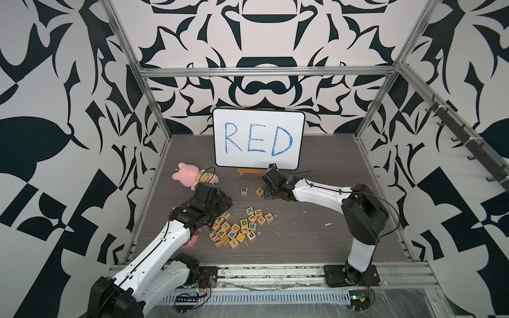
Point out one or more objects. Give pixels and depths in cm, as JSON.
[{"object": "wooden block brown K", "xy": [261, 219], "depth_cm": 86.8}, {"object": "aluminium base rail", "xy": [311, 278], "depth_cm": 76.5}, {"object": "wooden block letter D", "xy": [244, 223], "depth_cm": 86.1}, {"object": "wooden block letter F", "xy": [269, 217], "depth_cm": 87.8}, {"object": "wooden block purple P", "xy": [251, 235], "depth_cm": 83.0}, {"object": "wooden block teal K", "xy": [249, 210], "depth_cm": 89.5}]
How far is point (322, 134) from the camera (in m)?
1.269
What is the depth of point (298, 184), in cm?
64.9
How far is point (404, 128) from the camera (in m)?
0.900
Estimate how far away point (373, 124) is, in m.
1.143
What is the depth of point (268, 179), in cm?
73.6
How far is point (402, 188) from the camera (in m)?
0.924
